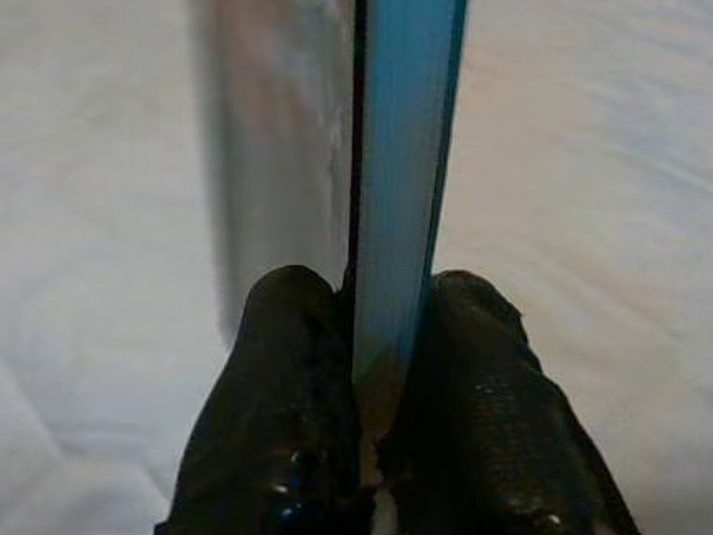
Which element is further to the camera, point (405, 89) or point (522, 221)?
point (522, 221)

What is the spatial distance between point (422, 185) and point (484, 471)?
0.092ft

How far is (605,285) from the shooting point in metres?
0.358

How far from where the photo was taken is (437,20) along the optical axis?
62 millimetres

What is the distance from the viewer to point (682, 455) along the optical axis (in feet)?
1.058

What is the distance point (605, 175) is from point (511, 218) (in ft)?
0.243

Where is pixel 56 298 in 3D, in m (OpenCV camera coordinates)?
(-0.163, 0.017, 0.354)

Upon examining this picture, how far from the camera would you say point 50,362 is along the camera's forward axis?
1.078 feet

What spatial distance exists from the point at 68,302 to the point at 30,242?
0.061 m

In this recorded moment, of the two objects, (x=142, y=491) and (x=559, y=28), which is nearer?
(x=142, y=491)

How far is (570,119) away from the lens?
46.1cm

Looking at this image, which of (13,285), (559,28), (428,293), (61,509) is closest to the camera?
(428,293)

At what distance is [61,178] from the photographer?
43.2cm

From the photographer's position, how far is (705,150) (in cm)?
43.1

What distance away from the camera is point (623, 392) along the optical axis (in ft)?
1.075

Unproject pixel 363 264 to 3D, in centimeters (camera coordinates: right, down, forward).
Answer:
(0.1, 0.0, 7.2)

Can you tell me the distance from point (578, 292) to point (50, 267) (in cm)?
29.1

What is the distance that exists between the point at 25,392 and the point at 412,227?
307mm

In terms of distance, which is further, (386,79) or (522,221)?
(522,221)

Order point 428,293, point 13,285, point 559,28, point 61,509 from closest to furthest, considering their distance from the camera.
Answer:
point 428,293 → point 61,509 → point 13,285 → point 559,28

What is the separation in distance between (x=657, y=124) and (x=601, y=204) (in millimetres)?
99

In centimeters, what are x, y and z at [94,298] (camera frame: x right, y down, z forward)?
(-14.1, 1.7, 35.4)

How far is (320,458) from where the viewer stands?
0.062 meters
